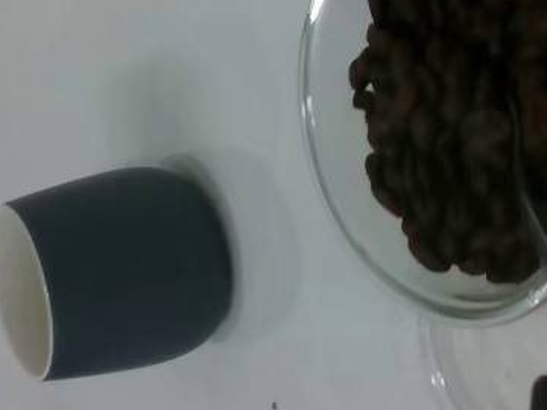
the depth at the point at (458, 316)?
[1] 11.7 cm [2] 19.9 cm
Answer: 2
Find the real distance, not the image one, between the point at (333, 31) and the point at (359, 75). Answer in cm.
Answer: 1.4 cm
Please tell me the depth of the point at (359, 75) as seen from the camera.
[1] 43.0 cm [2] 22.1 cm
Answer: 2
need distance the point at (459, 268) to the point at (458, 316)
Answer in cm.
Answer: 1.1 cm
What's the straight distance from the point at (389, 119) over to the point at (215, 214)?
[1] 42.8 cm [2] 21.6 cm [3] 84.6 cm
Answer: 2
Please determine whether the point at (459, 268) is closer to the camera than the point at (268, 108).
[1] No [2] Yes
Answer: 2
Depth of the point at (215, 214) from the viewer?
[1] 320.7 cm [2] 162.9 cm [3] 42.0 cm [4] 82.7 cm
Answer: 3
